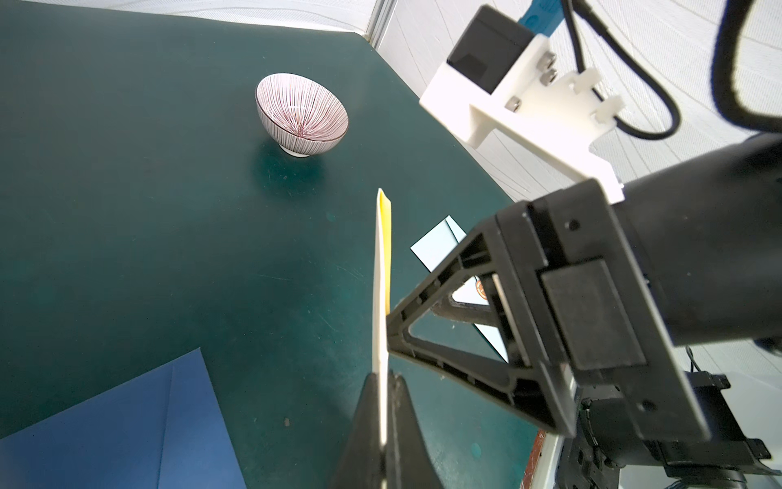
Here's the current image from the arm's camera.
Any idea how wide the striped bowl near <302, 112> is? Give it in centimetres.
11.2 cm
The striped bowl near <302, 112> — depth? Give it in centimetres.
37.8 cm
